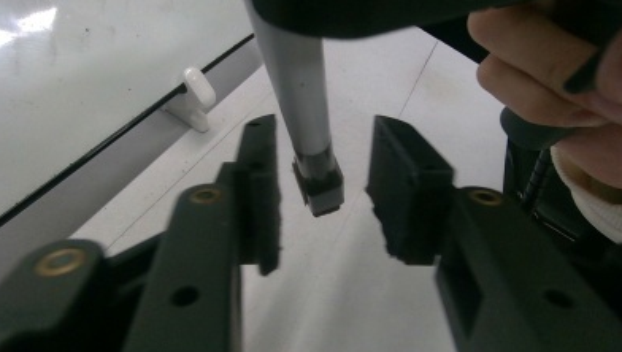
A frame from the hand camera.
(1) Find the depth of the white foot clip at (192,89).
Solution: 185 mm
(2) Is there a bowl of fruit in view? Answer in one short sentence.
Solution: No, there is no bowl of fruit in view.
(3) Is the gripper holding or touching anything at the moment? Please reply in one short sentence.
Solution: No, its jaws are open and don't appear to be gripping anything.
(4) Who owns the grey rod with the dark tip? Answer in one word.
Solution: Unknown
